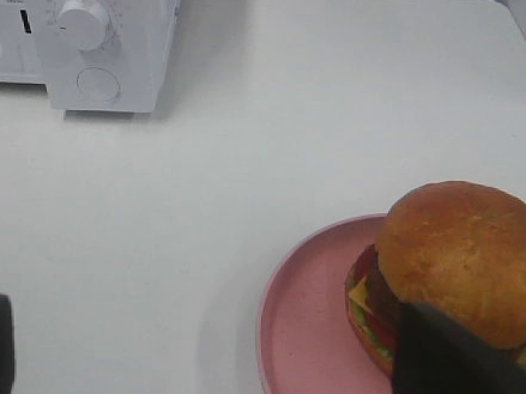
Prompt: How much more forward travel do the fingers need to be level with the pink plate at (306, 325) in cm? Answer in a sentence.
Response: The gripper's remaining advance to be level with the pink plate is 21 cm.

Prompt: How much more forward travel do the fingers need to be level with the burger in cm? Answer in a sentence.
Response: The gripper's remaining advance to be level with the burger is 13 cm.

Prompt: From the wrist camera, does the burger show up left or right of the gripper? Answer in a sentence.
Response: In this image, the burger sits on the gripper's right.

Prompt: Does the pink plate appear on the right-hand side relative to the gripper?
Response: yes

